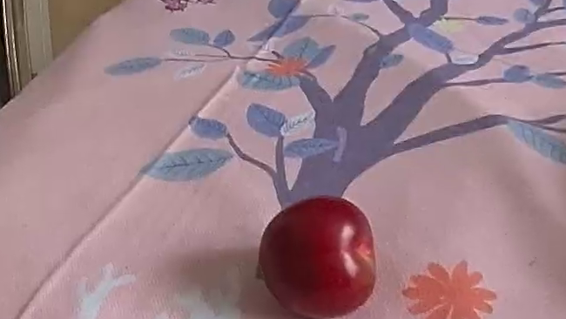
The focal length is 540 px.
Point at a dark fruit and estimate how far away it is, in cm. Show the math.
Pixel: (316, 260)
Edge pixels: (316, 198), (316, 318)
Apparent size = 318 - 198 = 120 px
Physical size ≈ 3.9 cm
Depth = focal length * physical size / apparent size = 540 * 3.9 / 120 = 17.6 cm
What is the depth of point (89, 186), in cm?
24.3
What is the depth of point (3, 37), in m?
1.146
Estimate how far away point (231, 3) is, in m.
0.439
